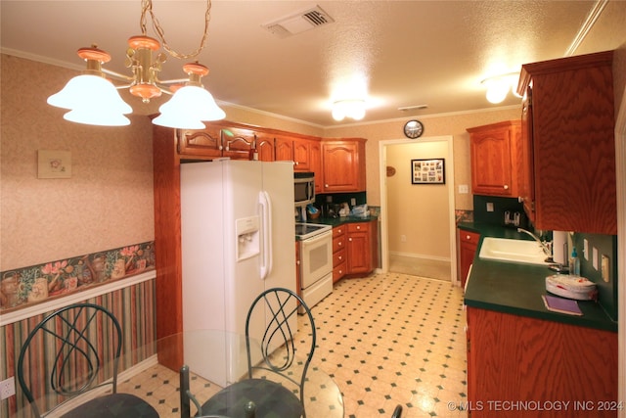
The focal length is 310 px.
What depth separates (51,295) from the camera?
2.06m

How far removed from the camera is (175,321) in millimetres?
2539

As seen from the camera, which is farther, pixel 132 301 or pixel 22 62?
pixel 132 301

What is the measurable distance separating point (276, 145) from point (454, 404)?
2.91m

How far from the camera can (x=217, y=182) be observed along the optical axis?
2.30 m

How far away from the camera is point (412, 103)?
11.9 feet

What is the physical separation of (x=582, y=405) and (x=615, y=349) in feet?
1.03

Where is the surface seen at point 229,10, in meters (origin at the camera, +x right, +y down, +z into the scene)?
(-0.42, -1.00, 1.54)

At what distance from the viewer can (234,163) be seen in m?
2.29

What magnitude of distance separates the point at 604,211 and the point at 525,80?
777mm

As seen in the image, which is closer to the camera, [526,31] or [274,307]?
[526,31]

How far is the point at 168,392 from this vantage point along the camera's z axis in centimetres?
197

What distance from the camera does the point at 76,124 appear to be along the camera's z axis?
2.17 metres

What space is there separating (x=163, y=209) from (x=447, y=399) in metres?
2.58

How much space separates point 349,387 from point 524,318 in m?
1.31

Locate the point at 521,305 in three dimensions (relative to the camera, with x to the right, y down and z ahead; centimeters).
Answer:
(110, 51, 162)

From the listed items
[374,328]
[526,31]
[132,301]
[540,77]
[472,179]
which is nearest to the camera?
[540,77]

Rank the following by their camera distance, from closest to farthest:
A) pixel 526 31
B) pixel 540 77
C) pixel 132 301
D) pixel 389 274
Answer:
pixel 540 77
pixel 526 31
pixel 132 301
pixel 389 274

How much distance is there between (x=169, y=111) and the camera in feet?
3.61

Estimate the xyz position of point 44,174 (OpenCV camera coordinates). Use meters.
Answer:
(-1.75, -0.22, 2.00)

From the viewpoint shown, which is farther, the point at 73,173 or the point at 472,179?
the point at 472,179

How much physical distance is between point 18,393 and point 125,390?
0.62 m

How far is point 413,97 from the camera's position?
3348 mm
